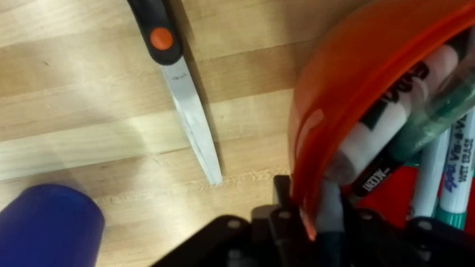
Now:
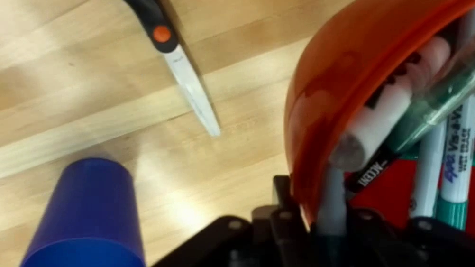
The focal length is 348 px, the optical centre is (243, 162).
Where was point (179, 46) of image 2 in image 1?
[183, 59]
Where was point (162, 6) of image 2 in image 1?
[170, 5]
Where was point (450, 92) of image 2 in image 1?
moved
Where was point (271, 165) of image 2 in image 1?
hidden
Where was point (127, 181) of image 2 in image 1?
[96, 221]
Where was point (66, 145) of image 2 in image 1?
[28, 163]
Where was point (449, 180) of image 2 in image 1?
moved
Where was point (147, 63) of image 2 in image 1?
[141, 76]
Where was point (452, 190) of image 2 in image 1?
moved
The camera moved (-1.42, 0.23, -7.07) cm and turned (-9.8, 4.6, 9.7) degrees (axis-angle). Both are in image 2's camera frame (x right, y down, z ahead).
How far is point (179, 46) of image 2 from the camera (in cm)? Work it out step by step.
In image 1: (183, 59)
Lens distortion: small
Corrected for the turn = (183, 59) rotated by (9.8, -4.6, -9.7) degrees = (125, 3)
Shift in x = 125 - 179 = -54 px
Pixels from centre = 125 - 243 = -118 px
Depth = (focal length * move right - pixels from centre * move ahead) / shift = (348 * (-1.42) - (-118) * (-7.07)) / (-54) = (-494.16 - 834.26) / (-54) = -1328.42 / (-54) = 24.6 cm
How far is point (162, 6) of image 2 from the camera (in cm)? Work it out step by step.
In image 1: (170, 5)
Lens distortion: small
Corrected for the turn = (170, 5) rotated by (9.8, -4.6, -9.7) degrees = (97, -59)
Shift in x = 97 - 162 = -65 px
Pixels from centre = 97 - 243 = -146 px
Depth = (focal length * move right - pixels from centre * move ahead) / shift = (348 * (-1.42) - (-146) * (-7.07)) / (-65) = (-494.16 - 1032.22) / (-65) = -1526.38 / (-65) = 23.5 cm
